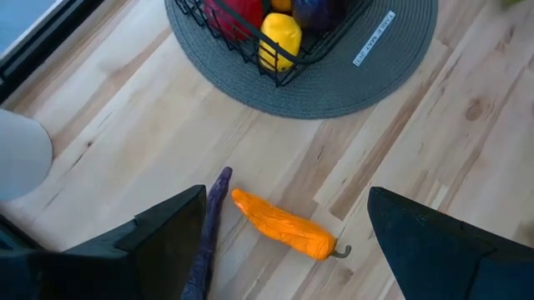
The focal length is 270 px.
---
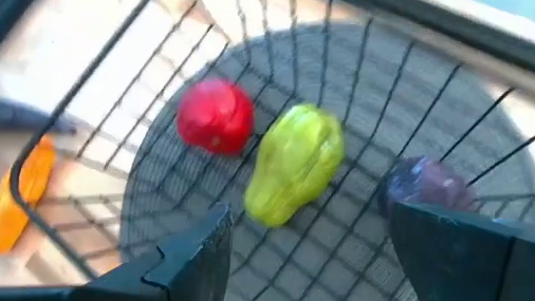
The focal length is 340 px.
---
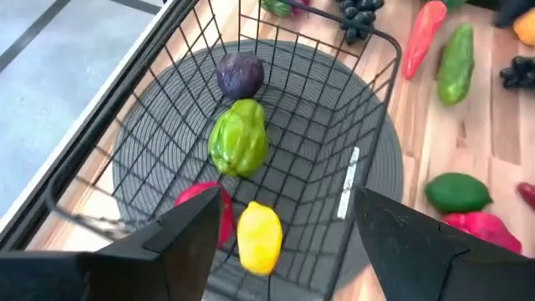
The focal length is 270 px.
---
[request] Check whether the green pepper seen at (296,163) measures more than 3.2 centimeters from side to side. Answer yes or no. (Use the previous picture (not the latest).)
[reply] Yes
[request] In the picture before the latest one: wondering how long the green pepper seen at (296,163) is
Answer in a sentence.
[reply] A ruler laid along the green pepper seen at (296,163) would read about 10.3 centimeters.
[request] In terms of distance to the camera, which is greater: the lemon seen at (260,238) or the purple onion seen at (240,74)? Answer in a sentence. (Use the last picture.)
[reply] Of the lemon seen at (260,238) and the purple onion seen at (240,74), the one with the larger depth is the purple onion.
